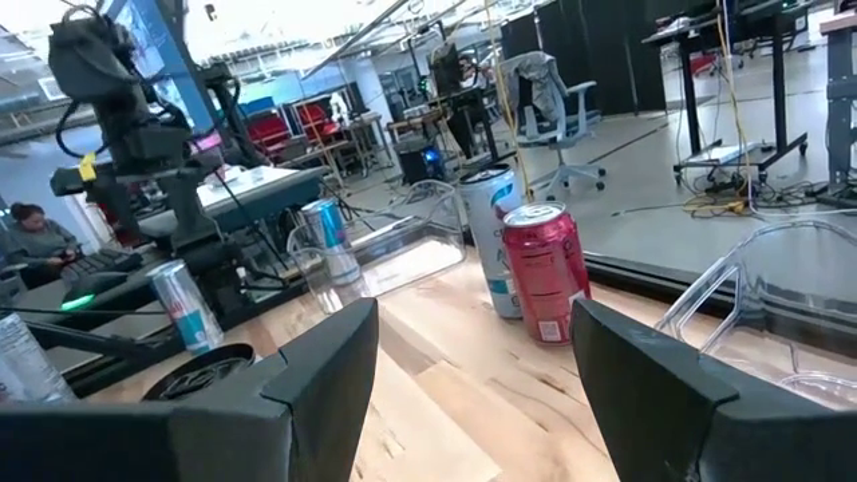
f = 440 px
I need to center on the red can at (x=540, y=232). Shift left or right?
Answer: I'd say right.
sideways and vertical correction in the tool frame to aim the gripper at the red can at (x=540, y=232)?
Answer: The gripper should go 76 millimetres to the right and 62 millimetres down.
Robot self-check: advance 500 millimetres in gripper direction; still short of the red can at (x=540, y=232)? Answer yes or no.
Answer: No.
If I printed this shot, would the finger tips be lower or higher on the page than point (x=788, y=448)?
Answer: In the shot, the finger tips appear higher than point (x=788, y=448).
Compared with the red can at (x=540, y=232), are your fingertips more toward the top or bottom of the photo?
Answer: The fingertips are closer to the bottom edge than the red can at (x=540, y=232).
